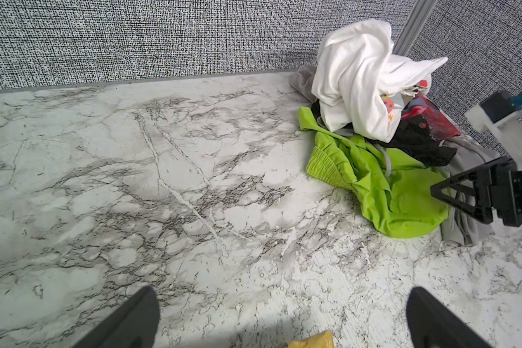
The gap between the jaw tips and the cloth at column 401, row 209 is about 40cm.
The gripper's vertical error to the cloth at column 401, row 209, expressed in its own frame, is 19cm down.
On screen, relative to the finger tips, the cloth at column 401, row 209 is higher.
